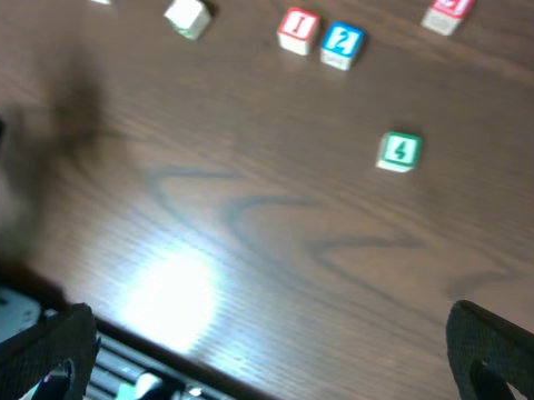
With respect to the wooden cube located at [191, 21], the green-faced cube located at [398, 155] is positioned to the right in the frame.
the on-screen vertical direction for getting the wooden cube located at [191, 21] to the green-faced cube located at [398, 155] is down
